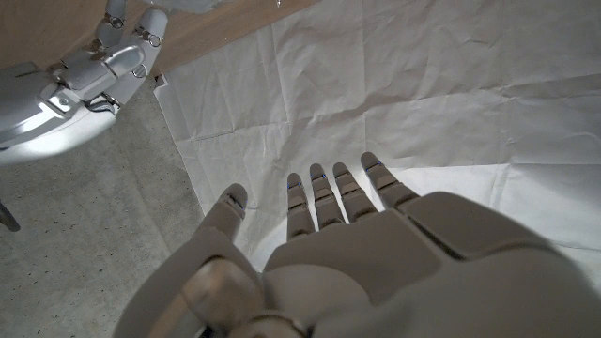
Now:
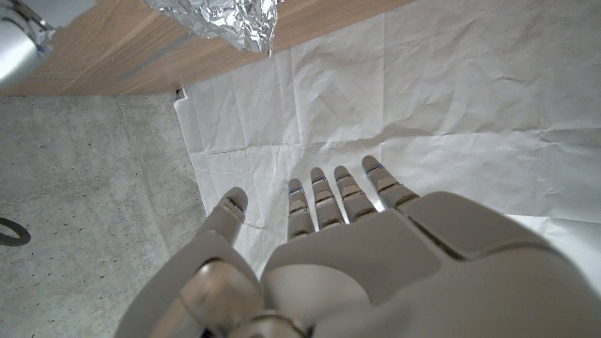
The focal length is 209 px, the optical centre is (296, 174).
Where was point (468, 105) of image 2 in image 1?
[440, 69]
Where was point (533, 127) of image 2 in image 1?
[497, 84]
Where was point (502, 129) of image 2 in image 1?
[471, 88]
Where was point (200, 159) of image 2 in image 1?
[187, 146]
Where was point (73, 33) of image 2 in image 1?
[47, 16]
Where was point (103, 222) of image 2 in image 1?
[95, 216]
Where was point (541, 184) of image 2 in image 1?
[503, 135]
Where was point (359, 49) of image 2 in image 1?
[338, 21]
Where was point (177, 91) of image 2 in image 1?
[156, 78]
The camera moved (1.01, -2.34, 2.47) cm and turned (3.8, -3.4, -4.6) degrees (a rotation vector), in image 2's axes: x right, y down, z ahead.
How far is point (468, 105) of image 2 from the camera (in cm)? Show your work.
Match in image 1: (440, 69)
Lens distortion: small, but non-square pixels can throw off triangulation
Estimated depth ≈ 36.8 cm
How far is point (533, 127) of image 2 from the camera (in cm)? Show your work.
Match in image 1: (497, 84)
Lens distortion: small, but non-square pixels can throw off triangulation
Estimated depth ≈ 32.5 cm
